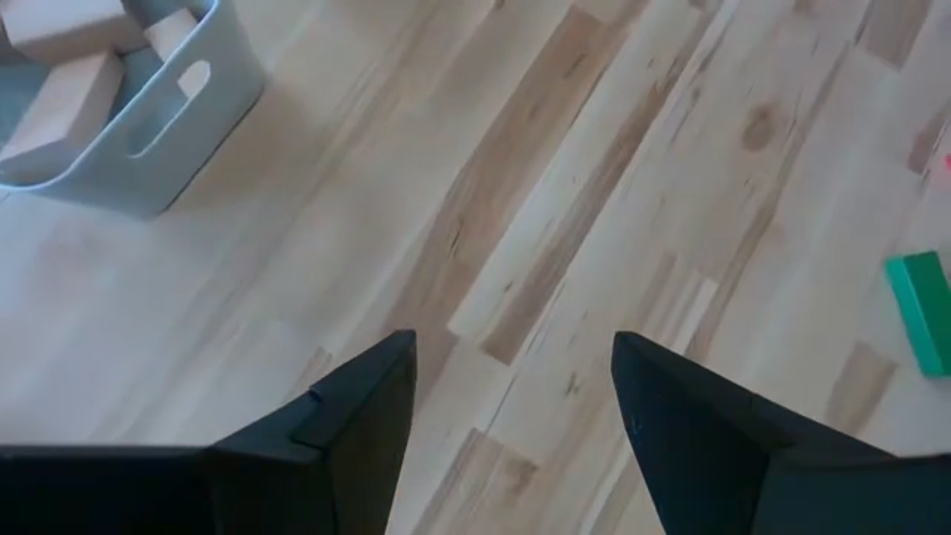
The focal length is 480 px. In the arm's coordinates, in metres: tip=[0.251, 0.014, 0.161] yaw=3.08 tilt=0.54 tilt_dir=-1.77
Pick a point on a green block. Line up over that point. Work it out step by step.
Green block: pixel (916, 274)
Spot straight below the gripper: (472, 360)
Offset right in the picture ≈ 0.280 m
Offset up in the picture ≈ 0.051 m
Picture right, in the arm's axes = (cos(yaw), sin(yaw)) = (cos(3.08), sin(3.08)) = (-0.998, 0.062)
Picture up, in the arm's axes = (-sin(yaw), cos(yaw)) = (-0.062, -0.998)
Move = offset right · picture right + offset up · picture up = 0.280 · (-0.998, 0.062) + 0.051 · (-0.062, -0.998) = (-0.283, -0.034) m
Goal = tip + move = (0.251, 0.014) + (-0.283, -0.034) = (-0.032, -0.020) m
Length of the move = √((-0.283)² + (-0.034)²) = 0.285 m
Lined up already (within 0.02 m)? 0.285 ≥ 0.02, so no
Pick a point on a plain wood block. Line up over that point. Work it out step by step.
Plain wood block: pixel (67, 113)
Spot straight below the gripper: (472, 360)
Offset right in the picture ≈ -0.192 m
Offset up in the picture ≈ 0.112 m
Picture right, in the arm's axes = (cos(yaw), sin(yaw)) = (cos(3.08), sin(3.08)) = (-0.998, 0.062)
Picture up, in the arm's axes = (-sin(yaw), cos(yaw)) = (-0.062, -0.998)
Move = offset right · picture right + offset up · picture up = -0.192 · (-0.998, 0.062) + 0.112 · (-0.062, -0.998) = (0.185, -0.124) m
Goal = tip + move = (0.251, 0.014) + (0.185, -0.124) = (0.436, -0.110) m
Length of the move = √(0.185² + (-0.124)²) = 0.223 m
Lined up already (within 0.02 m)? 0.223 ≥ 0.02, so no
